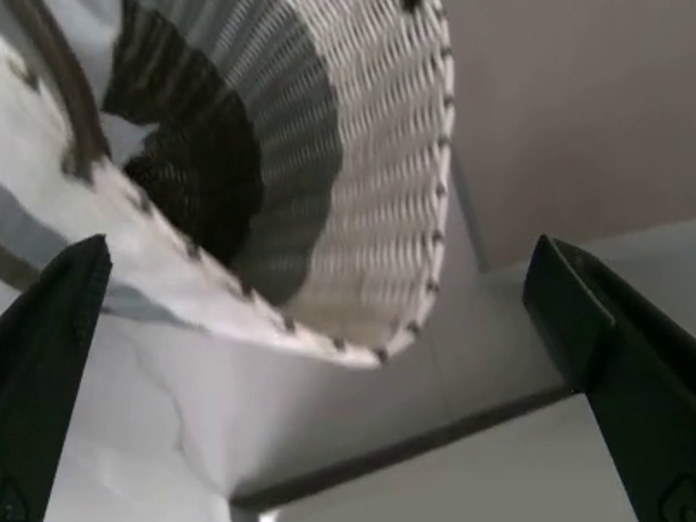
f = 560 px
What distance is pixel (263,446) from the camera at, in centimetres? ~76.1 cm
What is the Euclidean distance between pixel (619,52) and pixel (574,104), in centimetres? ~9.0 cm
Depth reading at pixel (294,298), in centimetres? ~49.3 cm
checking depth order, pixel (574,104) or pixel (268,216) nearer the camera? pixel (268,216)
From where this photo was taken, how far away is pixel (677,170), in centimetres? ~84.5 cm
